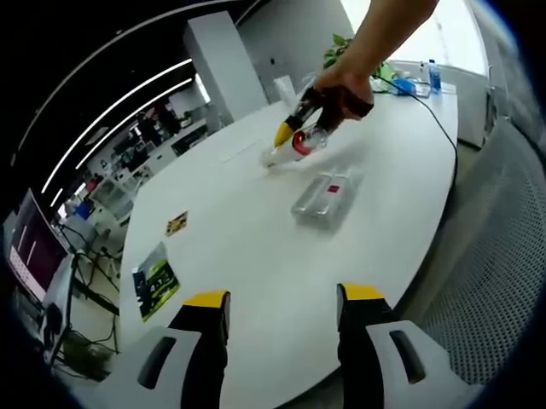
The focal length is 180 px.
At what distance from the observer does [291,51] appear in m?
2.19

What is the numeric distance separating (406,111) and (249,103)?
2712 mm

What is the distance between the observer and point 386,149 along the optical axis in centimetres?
32.1

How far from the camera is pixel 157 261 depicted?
303 mm

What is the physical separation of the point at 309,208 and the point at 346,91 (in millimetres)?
196

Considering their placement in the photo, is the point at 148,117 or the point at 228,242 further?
the point at 148,117

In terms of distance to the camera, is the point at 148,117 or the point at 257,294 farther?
the point at 148,117

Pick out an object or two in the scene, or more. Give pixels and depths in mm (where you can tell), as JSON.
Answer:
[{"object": "black cable", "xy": [442, 128]}, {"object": "white bottle", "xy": [277, 153], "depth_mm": 334}, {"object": "white table", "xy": [239, 248], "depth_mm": 264}, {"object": "green leaflet", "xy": [152, 279], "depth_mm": 265}, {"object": "plant", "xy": [341, 47]}, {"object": "small card", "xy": [177, 223], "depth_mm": 384}]

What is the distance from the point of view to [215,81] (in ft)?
7.15

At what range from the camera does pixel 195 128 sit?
2.21 meters

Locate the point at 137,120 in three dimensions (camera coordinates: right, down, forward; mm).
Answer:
(-3752, -2284, 3436)

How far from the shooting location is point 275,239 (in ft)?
0.83

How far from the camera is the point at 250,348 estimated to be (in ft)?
0.48

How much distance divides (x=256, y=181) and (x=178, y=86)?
5.42 m

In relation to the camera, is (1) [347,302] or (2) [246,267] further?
(2) [246,267]

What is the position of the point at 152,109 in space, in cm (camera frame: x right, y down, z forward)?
(-327.6, -252.1, 346.1)

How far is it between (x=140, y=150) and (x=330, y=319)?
9.163ft

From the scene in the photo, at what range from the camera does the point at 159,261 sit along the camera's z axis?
0.30 meters
